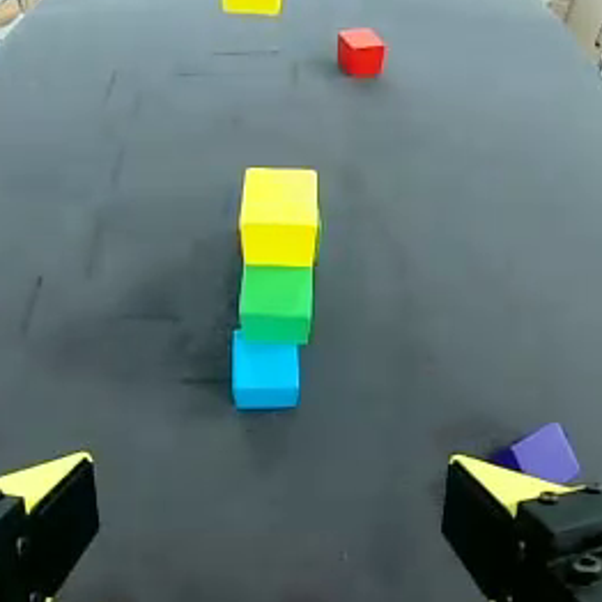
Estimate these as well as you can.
### With pixel rows counted downward from the top edge, which has the smaller row number, the green cube at column 274, row 292 or the yellow cube at column 279, row 196?
the yellow cube

### In a coordinate system for this image where y increases upward, would the yellow cube at column 279, row 196 get a lower y value than the blue cube at column 263, row 368?
no

